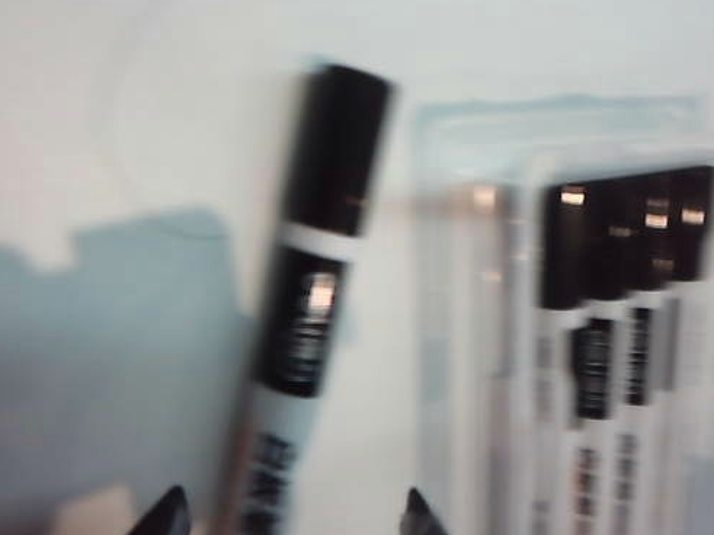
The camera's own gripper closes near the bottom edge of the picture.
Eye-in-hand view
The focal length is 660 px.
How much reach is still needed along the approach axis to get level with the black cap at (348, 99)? 2.1 inches
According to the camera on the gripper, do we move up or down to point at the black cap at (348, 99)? up
